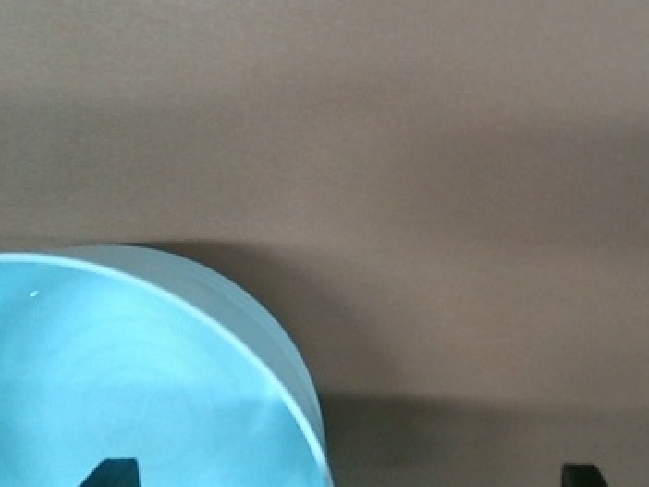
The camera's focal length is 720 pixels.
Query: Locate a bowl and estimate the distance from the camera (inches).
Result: (47, 439), 8.1 inches
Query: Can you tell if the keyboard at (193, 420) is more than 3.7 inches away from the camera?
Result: The camera can't see the keyboard from here.
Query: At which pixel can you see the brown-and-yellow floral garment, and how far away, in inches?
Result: I don't see any brown-and-yellow floral garment in this image.
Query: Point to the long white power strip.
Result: I don't see a long white power strip.
